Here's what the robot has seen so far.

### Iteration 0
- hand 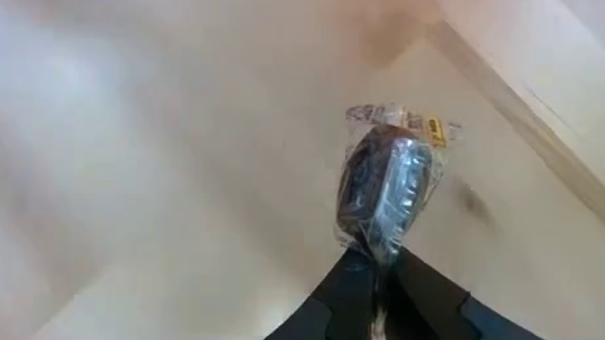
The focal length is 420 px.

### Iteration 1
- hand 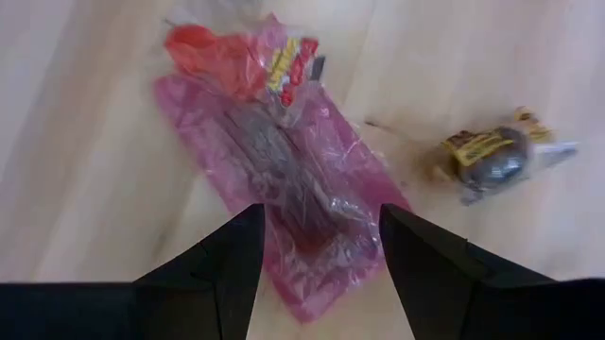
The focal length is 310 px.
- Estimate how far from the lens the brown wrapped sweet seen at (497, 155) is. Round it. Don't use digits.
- Eleven centimetres.
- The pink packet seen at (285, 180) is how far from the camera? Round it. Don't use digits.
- Twelve centimetres.
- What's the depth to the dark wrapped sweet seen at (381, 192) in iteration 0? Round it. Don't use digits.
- Ten centimetres.
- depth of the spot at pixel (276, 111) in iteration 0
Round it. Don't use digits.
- Eighteen centimetres.
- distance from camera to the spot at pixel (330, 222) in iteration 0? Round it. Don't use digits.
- Eighteen centimetres.
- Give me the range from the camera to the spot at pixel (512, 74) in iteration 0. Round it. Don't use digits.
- Eighteen centimetres.
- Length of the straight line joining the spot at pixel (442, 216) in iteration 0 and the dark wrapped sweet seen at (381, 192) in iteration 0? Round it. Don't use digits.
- Eight centimetres.
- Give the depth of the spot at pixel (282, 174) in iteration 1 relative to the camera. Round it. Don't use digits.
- Twelve centimetres.
